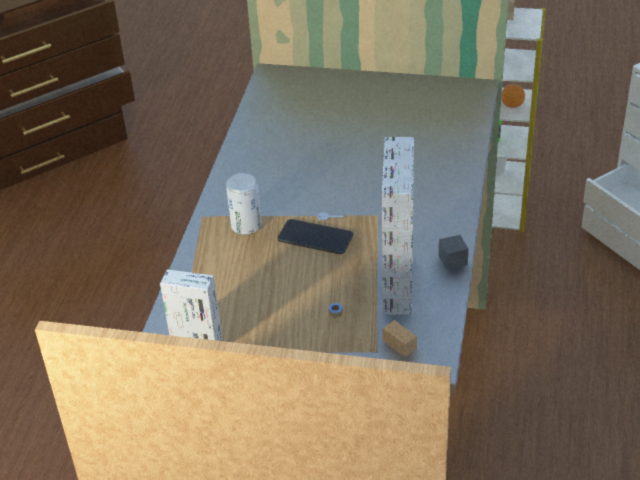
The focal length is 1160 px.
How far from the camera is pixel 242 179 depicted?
242.6 centimetres

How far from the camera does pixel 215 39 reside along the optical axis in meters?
4.632

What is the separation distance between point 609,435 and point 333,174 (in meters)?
1.070

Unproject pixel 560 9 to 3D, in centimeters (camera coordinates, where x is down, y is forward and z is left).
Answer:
(-93.6, 469.5, -97.7)

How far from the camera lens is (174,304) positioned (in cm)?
215.0

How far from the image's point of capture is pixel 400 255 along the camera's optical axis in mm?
2174

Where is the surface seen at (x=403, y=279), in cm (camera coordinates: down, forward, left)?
(7.6, 221.4, -16.0)

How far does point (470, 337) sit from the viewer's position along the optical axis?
332.9 cm

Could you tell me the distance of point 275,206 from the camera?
2548 mm

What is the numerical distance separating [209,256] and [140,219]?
1415mm

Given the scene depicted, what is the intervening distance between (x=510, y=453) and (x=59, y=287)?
147.1 centimetres

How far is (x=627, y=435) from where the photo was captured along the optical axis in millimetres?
3037

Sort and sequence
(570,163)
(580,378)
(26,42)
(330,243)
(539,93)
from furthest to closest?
(539,93) > (570,163) > (26,42) > (580,378) > (330,243)

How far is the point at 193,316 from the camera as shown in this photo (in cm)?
216.0

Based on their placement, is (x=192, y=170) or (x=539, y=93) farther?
(x=539, y=93)

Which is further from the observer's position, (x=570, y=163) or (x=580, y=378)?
(x=570, y=163)

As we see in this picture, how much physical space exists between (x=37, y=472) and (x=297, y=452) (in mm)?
1386
